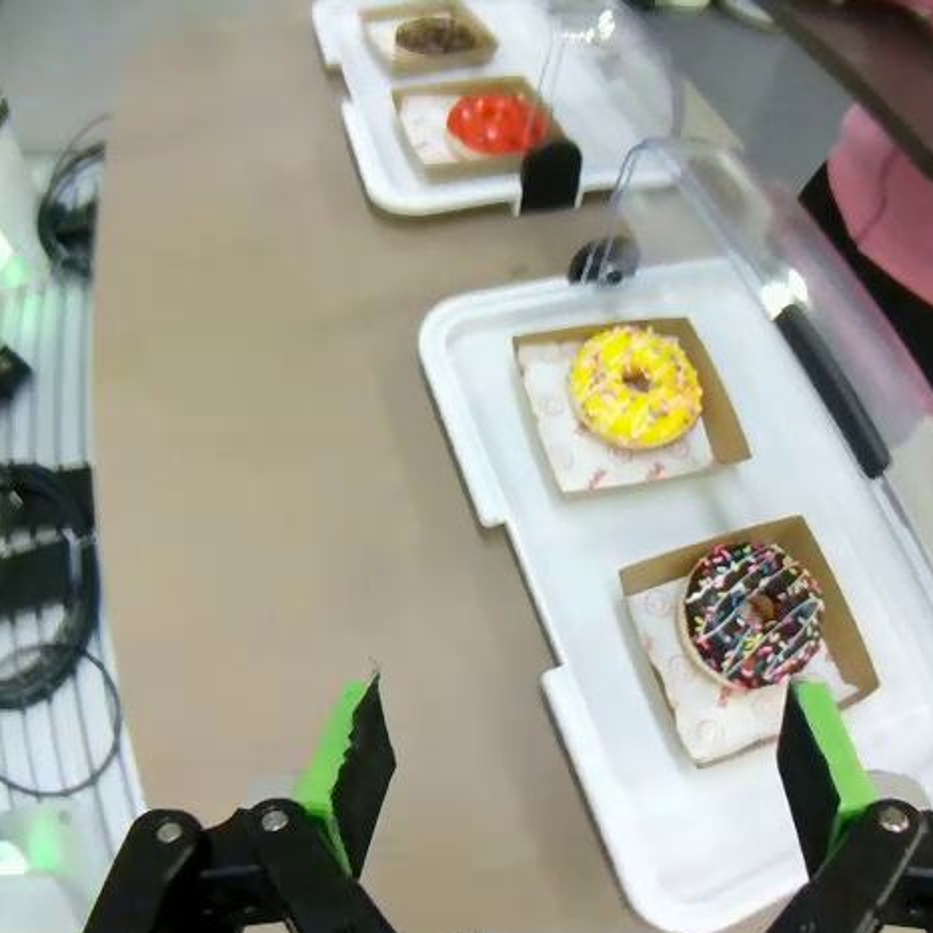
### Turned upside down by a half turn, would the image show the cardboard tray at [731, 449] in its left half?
yes

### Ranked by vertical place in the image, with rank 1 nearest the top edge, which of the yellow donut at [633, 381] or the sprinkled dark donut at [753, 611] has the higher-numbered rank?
the sprinkled dark donut

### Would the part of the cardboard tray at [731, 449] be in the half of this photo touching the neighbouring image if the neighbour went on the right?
yes

